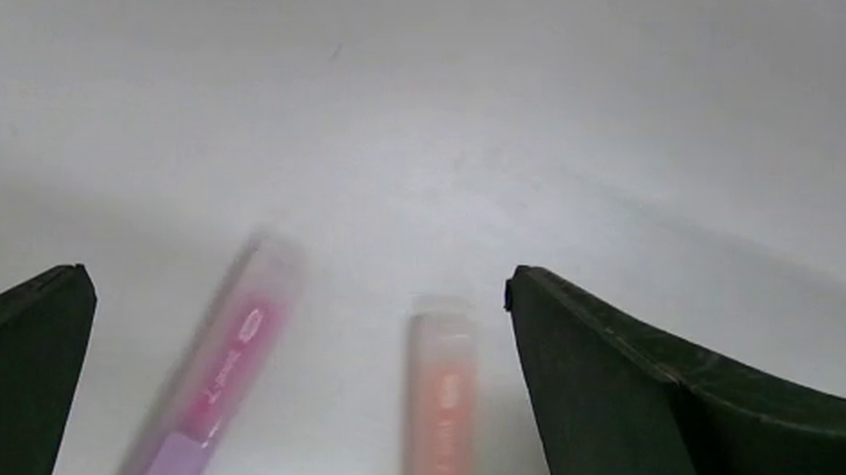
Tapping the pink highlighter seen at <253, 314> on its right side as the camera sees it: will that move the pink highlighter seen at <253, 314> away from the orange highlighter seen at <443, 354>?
Yes

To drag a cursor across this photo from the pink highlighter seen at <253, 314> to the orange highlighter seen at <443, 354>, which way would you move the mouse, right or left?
Right

